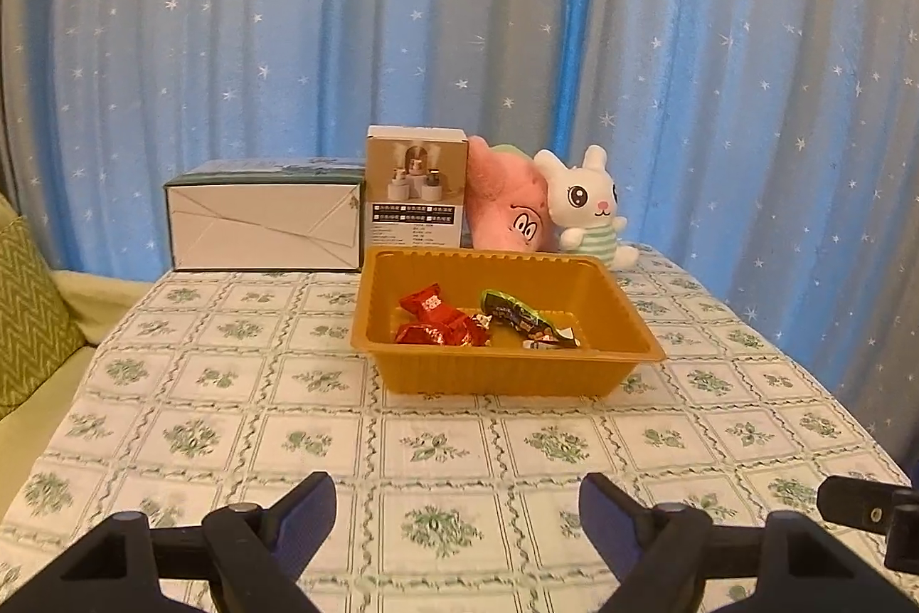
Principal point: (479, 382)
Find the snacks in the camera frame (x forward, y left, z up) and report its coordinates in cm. 56.0, -2.4, 3.2
